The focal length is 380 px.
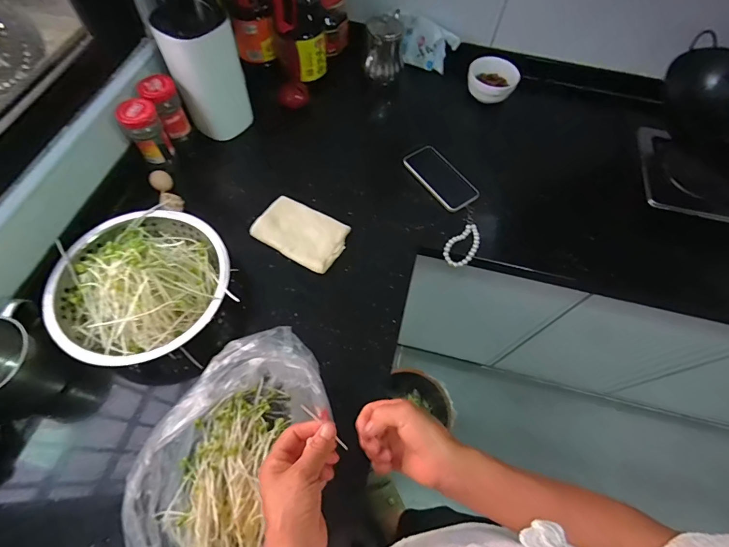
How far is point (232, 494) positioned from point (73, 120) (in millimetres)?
652

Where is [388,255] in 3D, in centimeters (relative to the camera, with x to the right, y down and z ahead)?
(4.7, -3.4, 71.9)

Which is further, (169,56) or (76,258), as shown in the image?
(169,56)

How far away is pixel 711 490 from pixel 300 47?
2000 mm

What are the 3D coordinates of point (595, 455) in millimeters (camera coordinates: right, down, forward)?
(910, 718, 1484)

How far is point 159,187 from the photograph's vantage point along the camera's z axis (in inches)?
29.65

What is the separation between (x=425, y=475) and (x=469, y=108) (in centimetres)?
94.6

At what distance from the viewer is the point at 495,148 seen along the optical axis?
106.1cm

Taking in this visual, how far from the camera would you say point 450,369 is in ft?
5.00

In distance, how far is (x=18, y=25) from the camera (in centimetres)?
67.6

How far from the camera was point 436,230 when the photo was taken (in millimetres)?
757

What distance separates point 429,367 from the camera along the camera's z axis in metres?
1.54

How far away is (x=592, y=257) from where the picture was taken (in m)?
1.07

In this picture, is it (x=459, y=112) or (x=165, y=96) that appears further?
(x=459, y=112)

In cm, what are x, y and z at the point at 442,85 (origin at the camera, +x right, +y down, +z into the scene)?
(20.9, -50.6, 101.6)

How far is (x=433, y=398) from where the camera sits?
4.068ft

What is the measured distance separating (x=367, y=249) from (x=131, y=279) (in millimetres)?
392

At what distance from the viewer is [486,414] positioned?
1.54 m

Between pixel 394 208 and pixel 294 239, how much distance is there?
0.714 feet

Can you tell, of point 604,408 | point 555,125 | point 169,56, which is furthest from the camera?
point 604,408

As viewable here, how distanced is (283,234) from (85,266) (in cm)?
31.0

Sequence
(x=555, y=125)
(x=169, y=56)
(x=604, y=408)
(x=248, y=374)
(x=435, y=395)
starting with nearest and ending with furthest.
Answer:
1. (x=248, y=374)
2. (x=169, y=56)
3. (x=555, y=125)
4. (x=435, y=395)
5. (x=604, y=408)

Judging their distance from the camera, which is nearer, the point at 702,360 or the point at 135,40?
the point at 135,40
